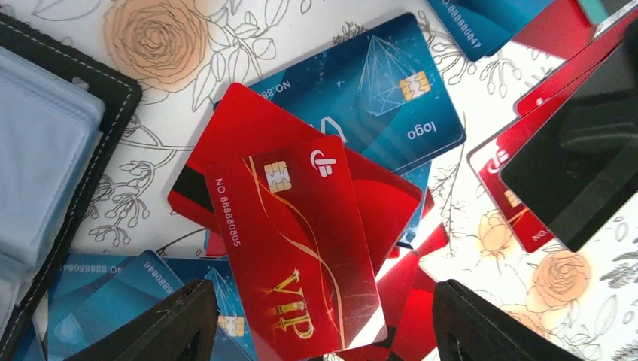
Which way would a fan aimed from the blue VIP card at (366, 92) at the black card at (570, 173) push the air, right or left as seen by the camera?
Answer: right
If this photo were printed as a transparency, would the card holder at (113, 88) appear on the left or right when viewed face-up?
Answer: left
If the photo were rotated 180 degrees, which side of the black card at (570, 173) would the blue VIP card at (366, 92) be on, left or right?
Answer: right
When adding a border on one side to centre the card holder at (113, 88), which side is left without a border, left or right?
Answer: right
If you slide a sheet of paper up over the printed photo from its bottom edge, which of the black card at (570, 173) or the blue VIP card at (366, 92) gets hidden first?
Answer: the black card
